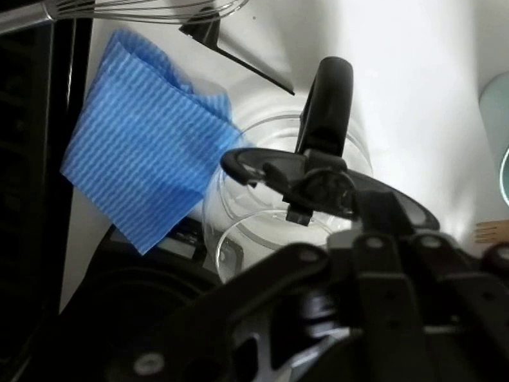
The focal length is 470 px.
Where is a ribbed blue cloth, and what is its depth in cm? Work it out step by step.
Pixel: (152, 134)
Edges: (86, 99), (206, 191)
Span in the image = √((206 - 86)² + (191 - 99)²) = 151 px
Physical span ≈ 14.6 cm
Depth = focal length · physical span / span in the image = 470 · 14.6 / 151 = 45.4 cm
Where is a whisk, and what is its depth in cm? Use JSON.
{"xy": [50, 11], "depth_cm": 37.5}
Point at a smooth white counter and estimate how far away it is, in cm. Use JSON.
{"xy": [403, 31], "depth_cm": 39.7}
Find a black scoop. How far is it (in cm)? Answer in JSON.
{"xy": [204, 28], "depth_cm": 40.3}
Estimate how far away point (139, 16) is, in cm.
38.8
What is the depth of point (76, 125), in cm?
47.1
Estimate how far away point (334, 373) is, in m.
0.085
